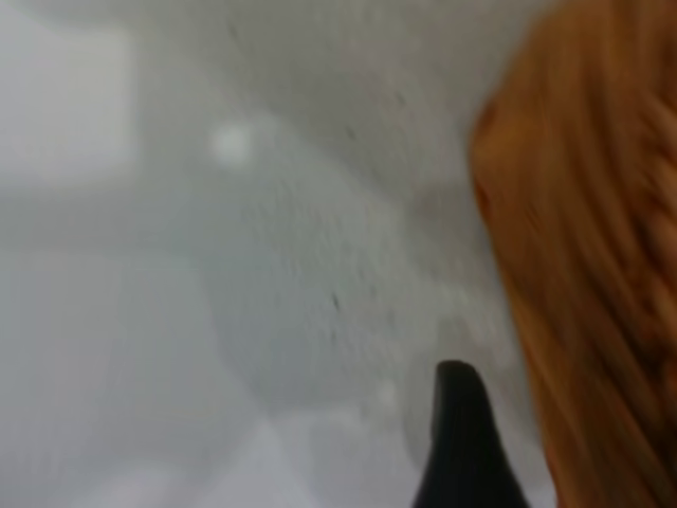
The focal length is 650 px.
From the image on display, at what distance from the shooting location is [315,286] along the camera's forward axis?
6.91 inches

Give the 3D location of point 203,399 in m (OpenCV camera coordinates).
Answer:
(-0.038, 0.037, 0.175)

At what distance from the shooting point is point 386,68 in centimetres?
16.5

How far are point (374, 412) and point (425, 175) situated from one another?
7.1cm

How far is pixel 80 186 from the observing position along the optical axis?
0.152 metres

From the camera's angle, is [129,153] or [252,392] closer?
[129,153]

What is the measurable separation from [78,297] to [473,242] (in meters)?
0.106

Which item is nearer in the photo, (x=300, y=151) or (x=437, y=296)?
(x=300, y=151)

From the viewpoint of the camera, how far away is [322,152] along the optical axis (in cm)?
16.6

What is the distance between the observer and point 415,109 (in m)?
0.170

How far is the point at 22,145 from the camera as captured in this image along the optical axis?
14.6cm

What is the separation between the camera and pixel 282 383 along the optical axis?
181mm

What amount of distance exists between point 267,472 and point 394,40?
0.123 m

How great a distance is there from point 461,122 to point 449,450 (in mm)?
104

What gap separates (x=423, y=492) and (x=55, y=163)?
11.2 centimetres

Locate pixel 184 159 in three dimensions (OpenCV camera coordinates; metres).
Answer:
(-0.039, -0.025, 0.157)

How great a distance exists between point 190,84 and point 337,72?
0.036 meters

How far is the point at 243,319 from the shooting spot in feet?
0.565

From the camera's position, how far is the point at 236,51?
154 millimetres

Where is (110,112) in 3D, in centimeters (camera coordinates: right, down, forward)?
(-5.4, -3.4, 15.0)

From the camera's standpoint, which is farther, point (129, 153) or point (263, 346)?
point (263, 346)
